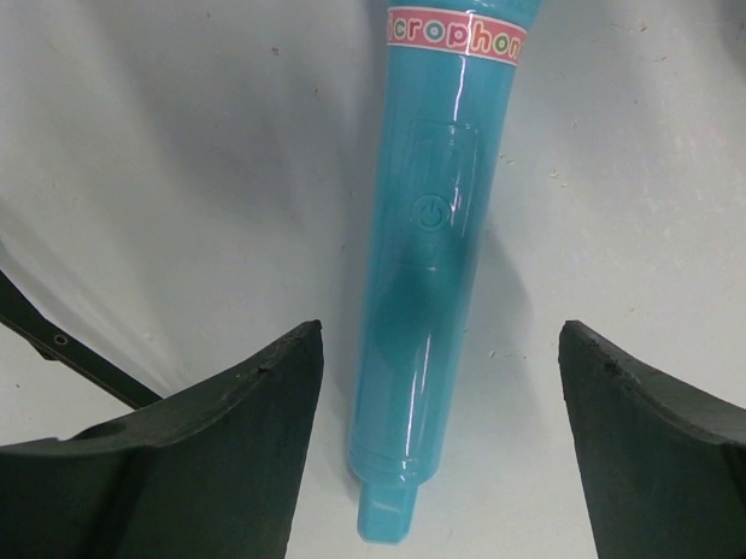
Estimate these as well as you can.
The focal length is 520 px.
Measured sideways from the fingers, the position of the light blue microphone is 0.2 inches right.
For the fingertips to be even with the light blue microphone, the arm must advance 1.6 inches.
